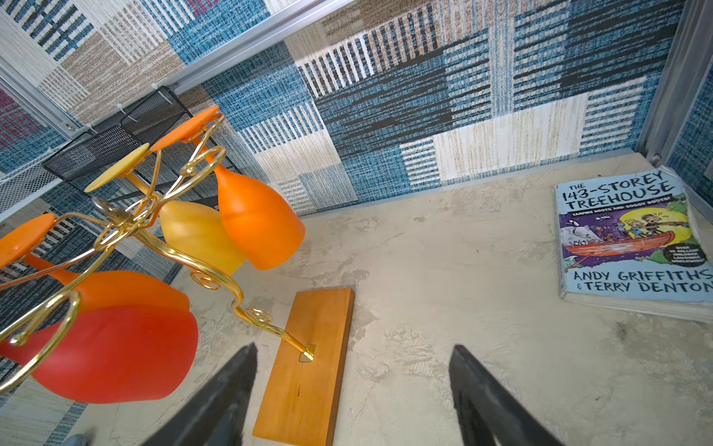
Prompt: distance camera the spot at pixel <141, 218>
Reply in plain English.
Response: The z-distance from the camera to the spot at pixel <141, 218> is 8 inches.

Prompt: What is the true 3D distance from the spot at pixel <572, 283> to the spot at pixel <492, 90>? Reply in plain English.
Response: The spot at pixel <572, 283> and the spot at pixel <492, 90> are 12 inches apart.

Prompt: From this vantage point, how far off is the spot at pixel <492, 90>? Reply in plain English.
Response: The distance from the camera to the spot at pixel <492, 90> is 17 inches.

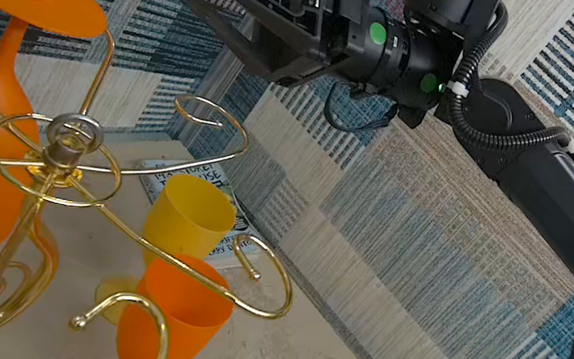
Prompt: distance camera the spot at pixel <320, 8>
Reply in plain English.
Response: The z-distance from the camera to the spot at pixel <320, 8> is 12 inches.

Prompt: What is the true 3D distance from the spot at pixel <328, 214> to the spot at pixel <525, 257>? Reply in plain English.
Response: The spot at pixel <328, 214> and the spot at pixel <525, 257> are 14 inches apart.

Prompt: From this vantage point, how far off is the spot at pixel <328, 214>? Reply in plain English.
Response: The distance from the camera to the spot at pixel <328, 214> is 35 inches.

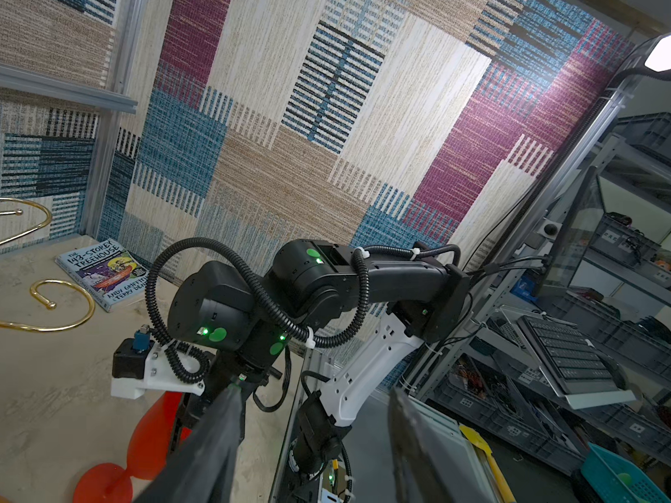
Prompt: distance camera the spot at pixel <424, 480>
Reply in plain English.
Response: The z-distance from the camera to the spot at pixel <424, 480> is 3 inches.

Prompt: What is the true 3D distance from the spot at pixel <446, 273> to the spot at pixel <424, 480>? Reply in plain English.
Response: The spot at pixel <446, 273> and the spot at pixel <424, 480> are 16 inches apart.

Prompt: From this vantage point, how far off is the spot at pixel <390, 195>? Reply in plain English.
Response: The distance from the camera to the spot at pixel <390, 195> is 27 inches.

